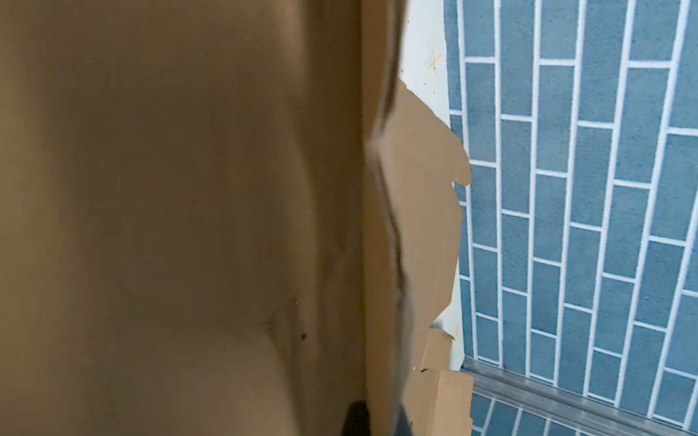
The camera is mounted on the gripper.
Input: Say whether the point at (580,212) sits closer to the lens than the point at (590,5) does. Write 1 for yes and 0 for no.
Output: 0
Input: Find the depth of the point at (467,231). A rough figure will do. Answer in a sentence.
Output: The camera is 641 mm from the point at (467,231).
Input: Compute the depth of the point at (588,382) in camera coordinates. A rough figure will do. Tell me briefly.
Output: Somewhere near 682 mm.
